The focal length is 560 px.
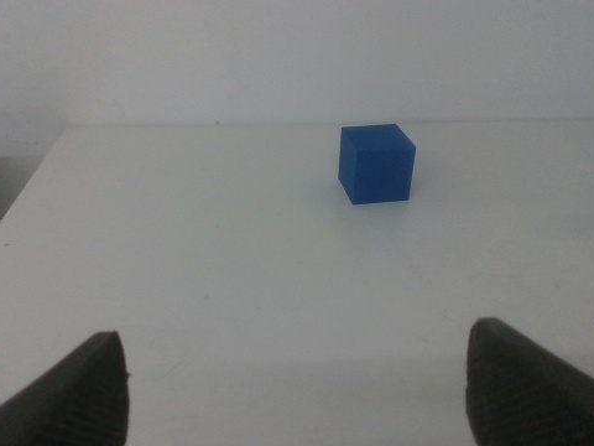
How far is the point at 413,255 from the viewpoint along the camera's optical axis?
42.2cm

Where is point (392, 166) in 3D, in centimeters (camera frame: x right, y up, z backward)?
(8.0, 4.7, -46.8)

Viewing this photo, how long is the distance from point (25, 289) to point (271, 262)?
170mm

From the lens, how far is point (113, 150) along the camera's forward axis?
57.5 centimetres

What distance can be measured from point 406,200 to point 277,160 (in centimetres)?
13.8

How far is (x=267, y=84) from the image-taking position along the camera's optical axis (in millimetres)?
606

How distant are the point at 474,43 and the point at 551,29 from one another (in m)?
0.081

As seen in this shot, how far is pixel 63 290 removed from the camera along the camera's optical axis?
379 millimetres

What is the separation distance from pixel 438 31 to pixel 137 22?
0.309m

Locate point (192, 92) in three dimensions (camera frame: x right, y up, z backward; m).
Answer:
(-0.114, 0.142, -0.607)

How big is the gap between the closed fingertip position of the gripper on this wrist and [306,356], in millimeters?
217

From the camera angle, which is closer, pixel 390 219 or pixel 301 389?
pixel 301 389

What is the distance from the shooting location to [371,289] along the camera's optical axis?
387 mm

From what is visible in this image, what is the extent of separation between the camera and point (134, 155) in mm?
566

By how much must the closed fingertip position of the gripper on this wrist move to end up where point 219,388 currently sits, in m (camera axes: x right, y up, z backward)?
(-0.044, -0.060, -0.190)

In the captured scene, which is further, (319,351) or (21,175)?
(21,175)

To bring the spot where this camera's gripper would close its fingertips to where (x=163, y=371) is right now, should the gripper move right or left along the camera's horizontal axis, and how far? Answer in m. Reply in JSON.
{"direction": "left", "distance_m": 0.077}

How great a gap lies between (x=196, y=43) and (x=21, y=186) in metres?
0.271

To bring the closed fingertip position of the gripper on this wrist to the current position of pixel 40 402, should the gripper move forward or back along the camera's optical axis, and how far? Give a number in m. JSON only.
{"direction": "back", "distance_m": 0.032}

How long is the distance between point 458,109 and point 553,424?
1.956 feet

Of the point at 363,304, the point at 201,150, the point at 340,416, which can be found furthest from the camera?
the point at 201,150

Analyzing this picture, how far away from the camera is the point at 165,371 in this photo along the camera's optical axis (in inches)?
12.56

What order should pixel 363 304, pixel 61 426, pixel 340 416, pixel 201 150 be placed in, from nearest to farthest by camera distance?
pixel 61 426, pixel 340 416, pixel 363 304, pixel 201 150

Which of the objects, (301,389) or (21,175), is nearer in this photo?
(301,389)

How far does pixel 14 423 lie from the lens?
82 mm

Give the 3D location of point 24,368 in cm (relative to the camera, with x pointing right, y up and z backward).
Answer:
(-15.6, -8.3, -31.8)

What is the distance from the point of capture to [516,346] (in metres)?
0.101
